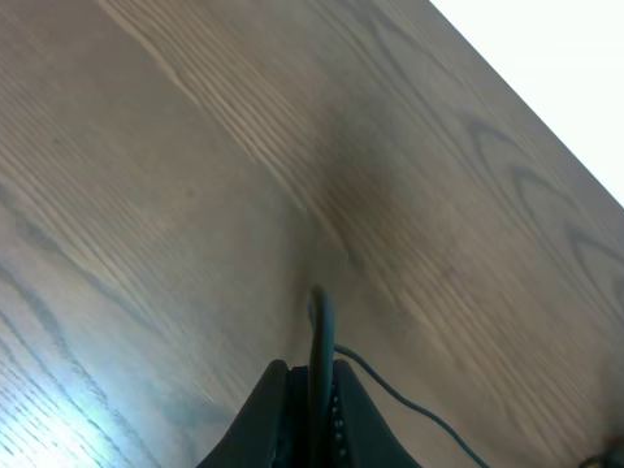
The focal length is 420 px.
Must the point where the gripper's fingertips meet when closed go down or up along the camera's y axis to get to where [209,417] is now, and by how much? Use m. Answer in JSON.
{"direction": "down", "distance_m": 0.130}

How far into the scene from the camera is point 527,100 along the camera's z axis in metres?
0.578

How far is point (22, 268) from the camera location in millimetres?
357

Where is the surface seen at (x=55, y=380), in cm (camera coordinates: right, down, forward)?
(-21.3, 12.1, 34.6)

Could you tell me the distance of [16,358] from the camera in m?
0.341

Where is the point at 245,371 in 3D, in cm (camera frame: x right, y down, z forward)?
(-6.2, 12.7, 39.1)

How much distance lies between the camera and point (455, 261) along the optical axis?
48.6 cm

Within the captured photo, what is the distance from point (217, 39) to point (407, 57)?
9.32 inches

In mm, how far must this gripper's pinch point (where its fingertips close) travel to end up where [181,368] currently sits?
315

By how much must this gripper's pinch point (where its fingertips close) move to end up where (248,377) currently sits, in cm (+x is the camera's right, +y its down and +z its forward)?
(-5.7, 9.9, 29.6)

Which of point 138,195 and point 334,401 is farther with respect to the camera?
point 138,195

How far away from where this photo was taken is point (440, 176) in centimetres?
50.8

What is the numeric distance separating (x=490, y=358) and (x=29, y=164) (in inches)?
19.97

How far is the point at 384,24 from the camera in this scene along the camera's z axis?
0.538 m

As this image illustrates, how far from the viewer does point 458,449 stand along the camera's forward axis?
17.14 inches

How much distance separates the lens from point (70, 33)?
416 millimetres

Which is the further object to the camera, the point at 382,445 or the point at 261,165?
the point at 261,165

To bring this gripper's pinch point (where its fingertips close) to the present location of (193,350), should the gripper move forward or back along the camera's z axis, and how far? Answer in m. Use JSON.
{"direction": "forward", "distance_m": 0.287}

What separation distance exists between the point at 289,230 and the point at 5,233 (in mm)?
252

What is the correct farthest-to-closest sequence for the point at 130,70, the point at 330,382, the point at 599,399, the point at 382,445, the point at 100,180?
the point at 599,399 > the point at 130,70 > the point at 100,180 > the point at 330,382 > the point at 382,445

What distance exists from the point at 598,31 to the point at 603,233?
0.842 ft

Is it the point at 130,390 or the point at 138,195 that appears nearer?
the point at 130,390

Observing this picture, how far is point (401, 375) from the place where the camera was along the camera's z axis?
1.428 feet

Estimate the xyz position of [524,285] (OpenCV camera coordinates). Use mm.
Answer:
(256, 62, 509)

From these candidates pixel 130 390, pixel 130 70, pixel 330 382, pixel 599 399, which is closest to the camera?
pixel 330 382

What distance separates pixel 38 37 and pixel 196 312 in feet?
1.015

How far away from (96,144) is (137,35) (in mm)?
130
